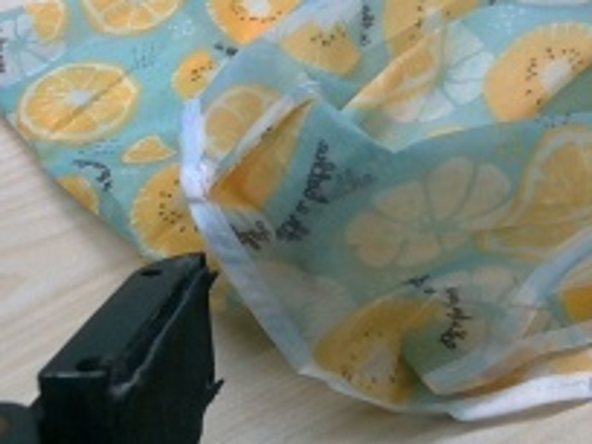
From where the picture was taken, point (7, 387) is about 20.6 cm away.
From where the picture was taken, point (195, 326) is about 9.3 cm away.
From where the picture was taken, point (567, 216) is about 16.5 cm away.
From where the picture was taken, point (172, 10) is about 30.2 cm away.
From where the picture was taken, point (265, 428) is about 18.7 cm away.
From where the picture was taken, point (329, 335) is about 16.1 cm away.
